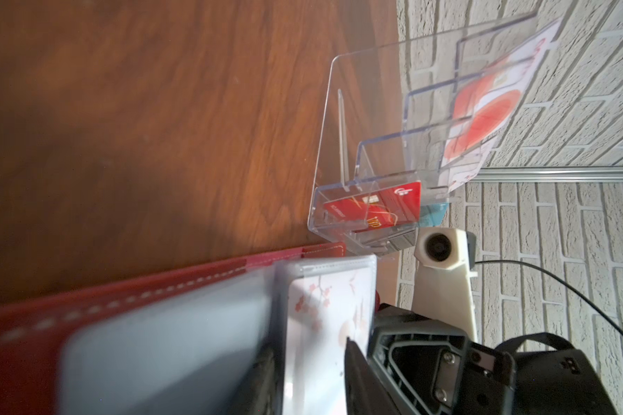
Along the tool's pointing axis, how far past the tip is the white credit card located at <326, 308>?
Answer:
12 millimetres
